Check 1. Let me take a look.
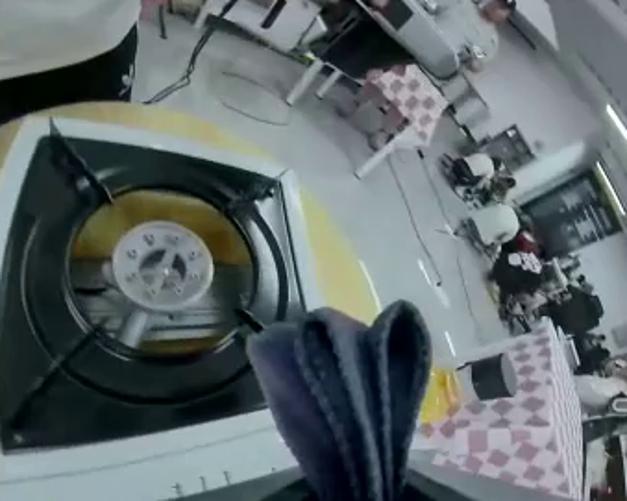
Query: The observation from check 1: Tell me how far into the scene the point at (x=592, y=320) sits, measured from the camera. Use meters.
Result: 2.42 meters
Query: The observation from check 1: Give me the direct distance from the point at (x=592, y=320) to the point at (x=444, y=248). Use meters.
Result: 2.40 meters
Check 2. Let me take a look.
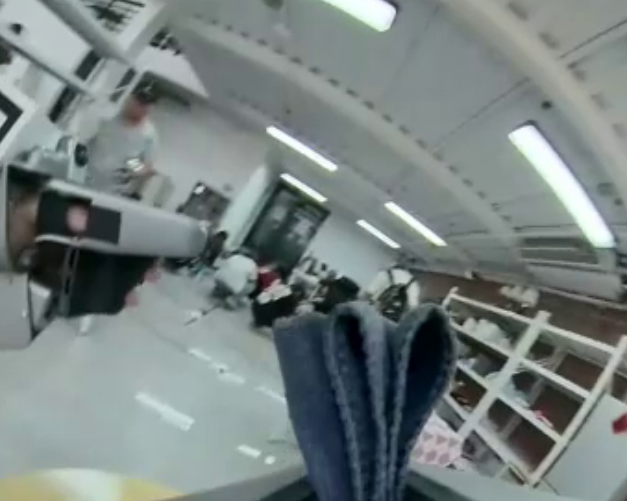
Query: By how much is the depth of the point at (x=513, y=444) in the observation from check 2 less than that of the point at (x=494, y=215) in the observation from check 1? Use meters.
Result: 0.93 meters
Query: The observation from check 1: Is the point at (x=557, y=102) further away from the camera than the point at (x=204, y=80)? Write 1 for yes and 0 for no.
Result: 1
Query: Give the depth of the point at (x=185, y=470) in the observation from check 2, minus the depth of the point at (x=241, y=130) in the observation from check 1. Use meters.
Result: -0.58 meters
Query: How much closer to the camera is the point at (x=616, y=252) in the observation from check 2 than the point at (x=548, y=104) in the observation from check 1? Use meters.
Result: 2.29 meters
